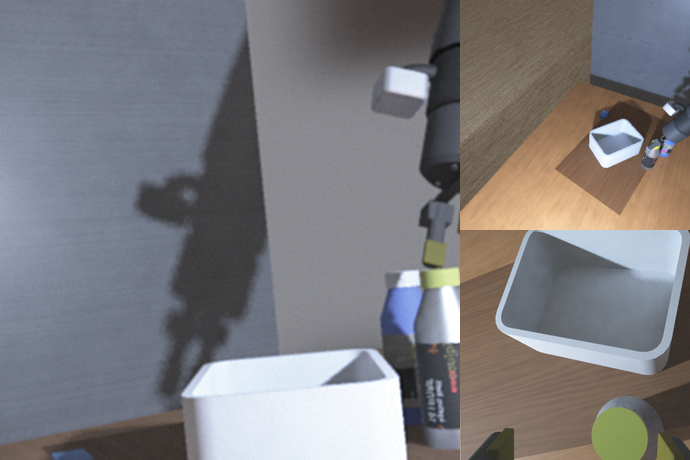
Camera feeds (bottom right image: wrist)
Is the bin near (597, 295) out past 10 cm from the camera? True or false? True.
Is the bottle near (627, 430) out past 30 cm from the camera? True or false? False.
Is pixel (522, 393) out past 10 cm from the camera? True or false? True.
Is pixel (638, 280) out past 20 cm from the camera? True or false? True.
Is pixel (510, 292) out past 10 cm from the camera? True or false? True.
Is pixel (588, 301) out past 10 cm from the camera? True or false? True.
